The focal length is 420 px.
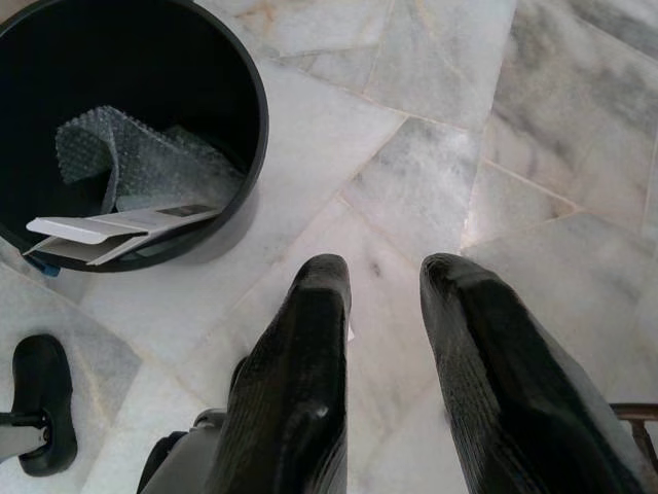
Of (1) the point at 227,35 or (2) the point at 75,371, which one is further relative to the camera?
(2) the point at 75,371

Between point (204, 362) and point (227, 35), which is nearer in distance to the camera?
point (227, 35)

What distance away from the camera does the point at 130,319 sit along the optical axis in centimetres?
63.0

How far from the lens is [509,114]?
0.73 meters

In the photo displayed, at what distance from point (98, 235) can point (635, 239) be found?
84.6 cm

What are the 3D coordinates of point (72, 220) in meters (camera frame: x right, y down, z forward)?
(-0.188, -0.017, 0.306)

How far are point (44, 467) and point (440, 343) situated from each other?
69.3 centimetres

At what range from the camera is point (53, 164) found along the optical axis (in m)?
0.49

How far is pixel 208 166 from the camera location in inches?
22.91

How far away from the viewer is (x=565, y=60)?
750 millimetres

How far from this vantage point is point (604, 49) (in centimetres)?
75.9

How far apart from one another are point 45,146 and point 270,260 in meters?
0.33

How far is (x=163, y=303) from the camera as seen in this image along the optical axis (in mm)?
636

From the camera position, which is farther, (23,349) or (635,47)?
(635,47)

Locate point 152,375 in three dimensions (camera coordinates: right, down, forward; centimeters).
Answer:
(-26.6, 19.9, 62.9)

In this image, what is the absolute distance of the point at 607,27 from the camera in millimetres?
761

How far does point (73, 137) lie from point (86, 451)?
1.474 ft

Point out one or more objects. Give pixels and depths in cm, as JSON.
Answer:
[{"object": "flat white box", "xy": [121, 222], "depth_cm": 33.6}]
